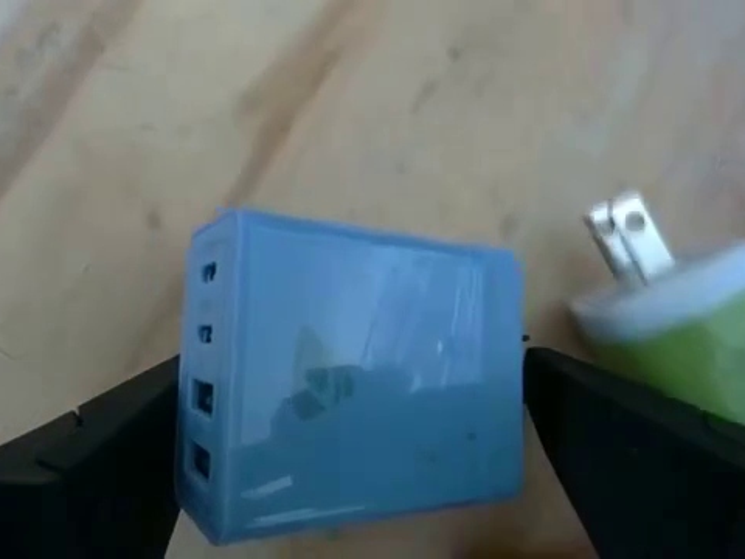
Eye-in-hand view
<question>In a list sorted by increasing x-coordinate, would an object exactly at the image centre come before or after the green charger?</question>
<answer>Before</answer>
<question>Switching this landscape shot to portrait by rotating it 90 degrees to the right, is the light-blue block located at x=351, y=416 above or below the green charger?</question>
<answer>Above</answer>
<question>If you slide a card upward over the picture from the bottom, which of the light-blue block located at x=351, y=416 or the green charger disappears sooner?</question>
<answer>The light-blue block</answer>
<question>Which side of the photo, top or bottom, should a crop start from so that the light-blue block located at x=351, y=416 disappears before the green charger?</question>
<answer>Bottom</answer>
